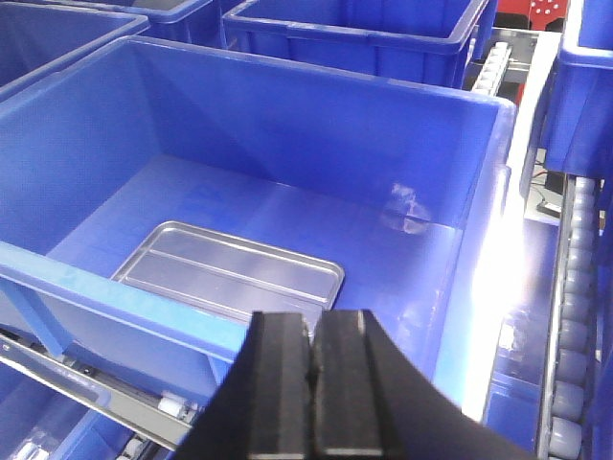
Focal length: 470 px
Farther one, the spot at pixel <362, 315> or the spot at pixel <575, 280>?
The spot at pixel <575, 280> is further away.
How far off is the spot at pixel <509, 49> from whoever took this picture? Use cm.
The depth is 92.4 cm.
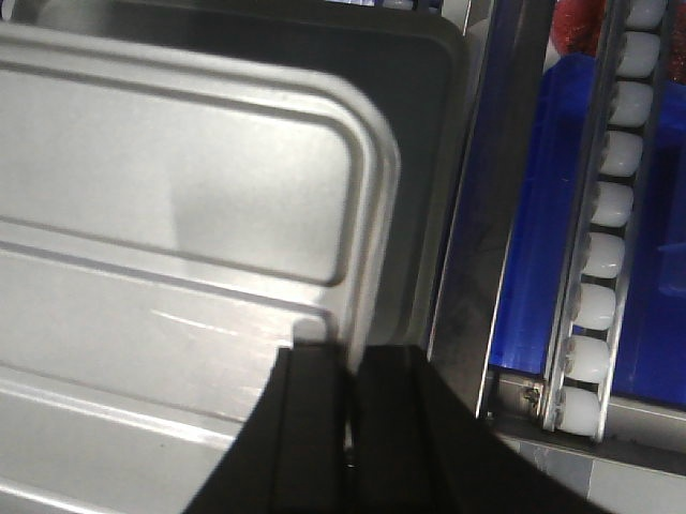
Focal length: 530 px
Farther one, the spot at pixel <235, 449> or the spot at pixel <347, 348>?
The spot at pixel <347, 348> is further away.
How far off is the spot at pixel <631, 209> from whoever took this picture? Use cm.
The depth is 35.9 cm.
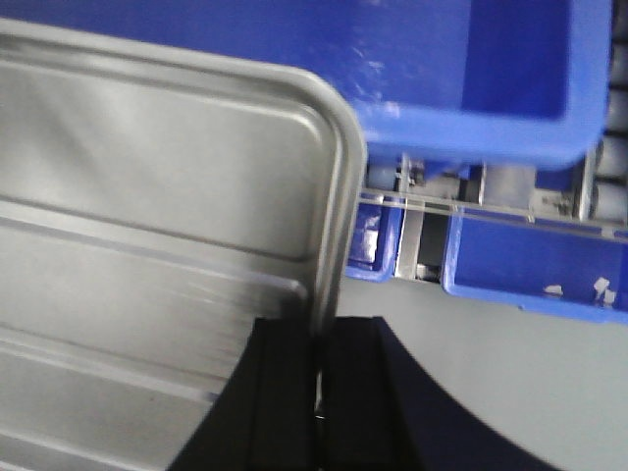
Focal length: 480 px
Farther one, the spot at pixel <195, 340> or the spot at pixel <345, 404>?
The spot at pixel <195, 340> is further away.
How far off is the spot at pixel <342, 33> from whoever took this picture? Use cm.
The depth is 34.4 cm.
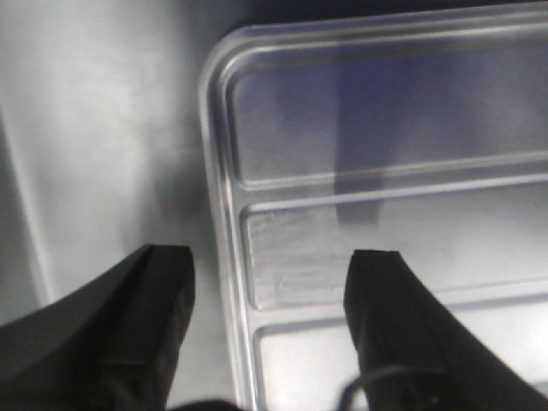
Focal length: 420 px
Farther one, the spot at pixel <448, 395> or the spot at pixel <488, 235>?
The spot at pixel <488, 235> is further away.
How far off is the spot at pixel <90, 276> from whoever took this picture? Use cm.
The depth is 14.9 cm.
